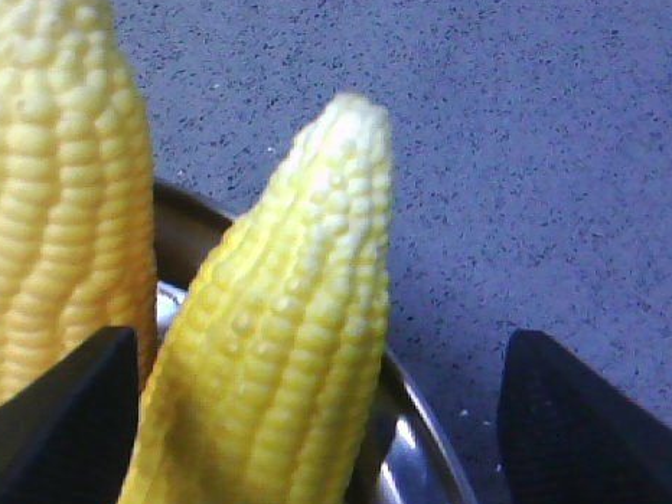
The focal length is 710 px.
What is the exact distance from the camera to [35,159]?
128mm

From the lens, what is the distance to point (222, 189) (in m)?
0.34

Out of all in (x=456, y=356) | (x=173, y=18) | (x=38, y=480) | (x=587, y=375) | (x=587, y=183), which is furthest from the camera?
(x=173, y=18)

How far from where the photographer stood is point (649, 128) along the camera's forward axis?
368 mm

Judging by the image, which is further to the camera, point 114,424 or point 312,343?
point 312,343

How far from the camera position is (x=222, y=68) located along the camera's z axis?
0.37 m

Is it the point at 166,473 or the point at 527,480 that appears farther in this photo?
the point at 166,473

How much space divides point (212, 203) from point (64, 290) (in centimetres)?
4.8

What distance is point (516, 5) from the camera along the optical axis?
398 mm

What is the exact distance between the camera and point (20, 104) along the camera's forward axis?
4.93 inches

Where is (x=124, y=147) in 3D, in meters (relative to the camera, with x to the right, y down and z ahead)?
(-0.040, -0.020, 0.135)

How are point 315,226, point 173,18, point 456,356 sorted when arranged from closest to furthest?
point 315,226 < point 456,356 < point 173,18

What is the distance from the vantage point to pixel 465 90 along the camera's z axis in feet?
1.22

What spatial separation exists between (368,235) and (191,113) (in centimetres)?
24.8

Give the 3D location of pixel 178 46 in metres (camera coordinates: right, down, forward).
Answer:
(-0.083, -0.109, 0.372)

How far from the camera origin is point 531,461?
0.11 meters

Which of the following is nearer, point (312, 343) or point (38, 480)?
point (38, 480)

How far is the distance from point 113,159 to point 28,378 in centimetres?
5.1

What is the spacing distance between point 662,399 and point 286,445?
0.757ft

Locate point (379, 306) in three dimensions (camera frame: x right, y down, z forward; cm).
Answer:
(0.8, 1.0, 13.6)

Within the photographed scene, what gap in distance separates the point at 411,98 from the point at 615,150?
105mm

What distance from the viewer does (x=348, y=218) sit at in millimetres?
128

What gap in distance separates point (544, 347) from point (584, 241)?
243 millimetres
